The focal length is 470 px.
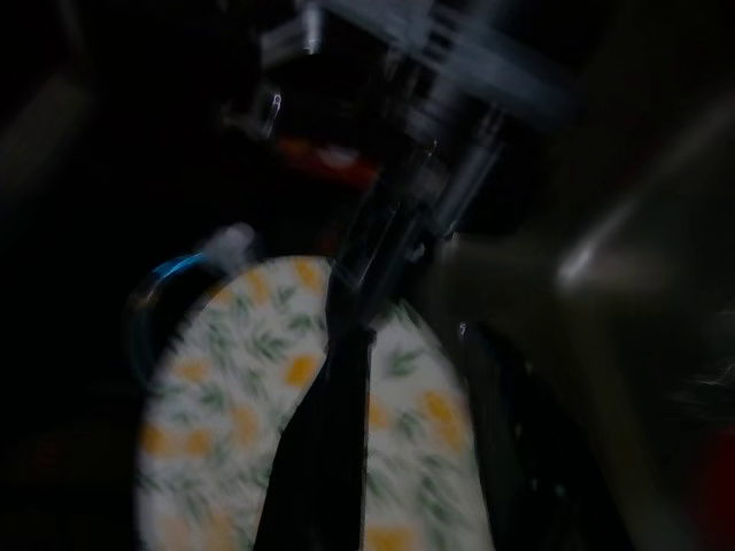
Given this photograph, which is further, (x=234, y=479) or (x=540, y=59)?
(x=234, y=479)

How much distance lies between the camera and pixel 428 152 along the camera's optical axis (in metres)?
0.13

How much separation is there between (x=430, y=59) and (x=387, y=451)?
0.459 feet

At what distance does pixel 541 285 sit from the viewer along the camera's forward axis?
1.942 ft

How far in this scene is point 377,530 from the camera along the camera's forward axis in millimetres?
177

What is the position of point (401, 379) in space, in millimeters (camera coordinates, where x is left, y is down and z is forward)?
(-12, 42, 190)

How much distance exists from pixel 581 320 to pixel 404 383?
1.429 ft

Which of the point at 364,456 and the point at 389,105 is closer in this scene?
the point at 364,456

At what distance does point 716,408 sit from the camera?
0.40m

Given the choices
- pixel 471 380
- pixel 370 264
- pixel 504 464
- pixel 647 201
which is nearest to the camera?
pixel 504 464

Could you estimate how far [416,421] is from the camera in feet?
0.61

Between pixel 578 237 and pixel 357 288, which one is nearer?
pixel 357 288

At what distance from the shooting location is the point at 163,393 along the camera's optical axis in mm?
254

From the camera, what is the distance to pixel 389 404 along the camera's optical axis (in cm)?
18.8

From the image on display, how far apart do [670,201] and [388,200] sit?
45.8 cm

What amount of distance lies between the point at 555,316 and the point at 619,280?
84 mm

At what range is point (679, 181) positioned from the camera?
18.47 inches

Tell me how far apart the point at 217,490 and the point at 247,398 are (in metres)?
0.05

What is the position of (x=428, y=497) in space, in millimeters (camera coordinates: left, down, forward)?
(-22, 85, 179)

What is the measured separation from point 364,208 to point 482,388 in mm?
75

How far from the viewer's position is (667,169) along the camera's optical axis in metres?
0.47

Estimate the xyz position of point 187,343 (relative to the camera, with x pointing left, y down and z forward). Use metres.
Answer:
(0.099, 0.037, 0.252)

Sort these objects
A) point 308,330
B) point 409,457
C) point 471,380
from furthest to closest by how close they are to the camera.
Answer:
point 308,330
point 409,457
point 471,380
